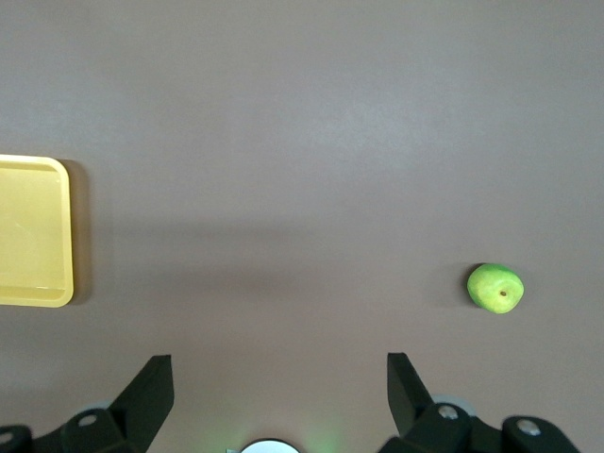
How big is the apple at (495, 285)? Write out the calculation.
True span ≈ 7.8 cm
Edge pixels: (484, 308), (505, 266)
Span in the image = √((505 − 484)² + (308 − 266)²) = 47 px
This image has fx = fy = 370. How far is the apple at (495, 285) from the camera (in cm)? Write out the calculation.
Distance from the camera = focal length × true span ÷ span in the image = 370 × 7.8 ÷ 47 = 61.4 cm
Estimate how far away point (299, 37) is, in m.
0.593
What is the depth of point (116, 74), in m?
0.608
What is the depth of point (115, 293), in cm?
66.8
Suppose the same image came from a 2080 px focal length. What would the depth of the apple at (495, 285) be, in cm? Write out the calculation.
Distance from the camera = focal length × true span ÷ span in the image = 2080 × 7.8 ÷ 47 = 345.2 cm
